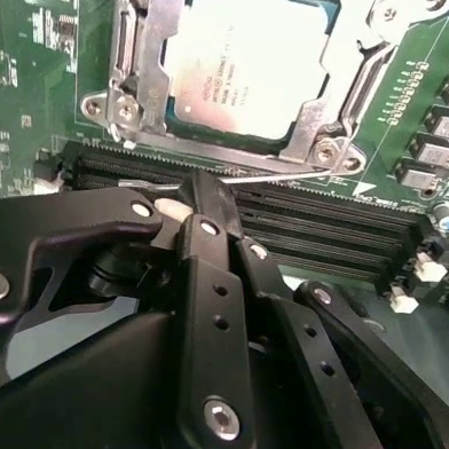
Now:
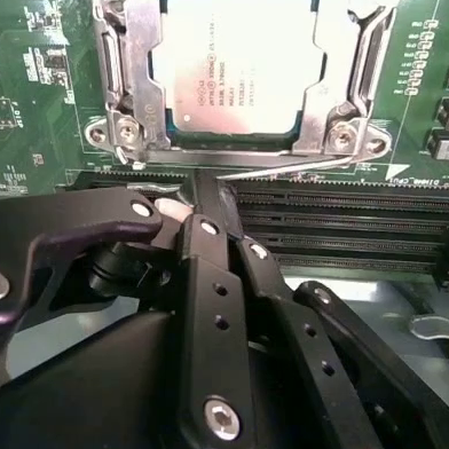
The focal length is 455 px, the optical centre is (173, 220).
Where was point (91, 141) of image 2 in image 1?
[85, 113]
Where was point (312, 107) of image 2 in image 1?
[305, 120]
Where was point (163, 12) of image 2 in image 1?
[187, 4]
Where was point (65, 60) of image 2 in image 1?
[76, 28]
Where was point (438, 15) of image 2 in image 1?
[429, 59]
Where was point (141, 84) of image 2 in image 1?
[150, 68]
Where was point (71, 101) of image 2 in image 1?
[73, 70]
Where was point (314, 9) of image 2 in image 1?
[327, 32]
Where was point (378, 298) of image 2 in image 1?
hidden
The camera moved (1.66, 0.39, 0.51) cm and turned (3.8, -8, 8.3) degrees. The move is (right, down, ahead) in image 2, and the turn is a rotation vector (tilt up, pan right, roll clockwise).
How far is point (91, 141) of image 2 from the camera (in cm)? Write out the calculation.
In image 1: (85, 113)
Lens distortion: small
Corrected for the turn = (85, 113) rotated by (-3.8, 8, -8.3) degrees = (138, 155)
Parallax in x = 138 - 91 = 47 px
Pixels from centre = 138 - 173 = -35 px
Depth = (focal length × move right - pixels from centre × move ahead) / parallax = (455 × 1.66 - (-35) × 0.51) / 47 = (755.3 - (-17.85)) / 47 = 773.15 / 47 = 16.4 cm
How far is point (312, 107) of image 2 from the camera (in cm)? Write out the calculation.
In image 1: (305, 120)
Lens distortion: small
Corrected for the turn = (305, 120) rotated by (-3.8, 8, -8.3) degrees = (360, 124)
Parallax in x = 360 - 312 = 48 px
Pixels from centre = 360 - 173 = 187 px
Depth = (focal length × move right - pixels from centre × move ahead) / parallax = (455 × 1.66 - 187 × 0.51) / 48 = (755.3 - 95.37) / 48 = 659.93 / 48 = 13.7 cm
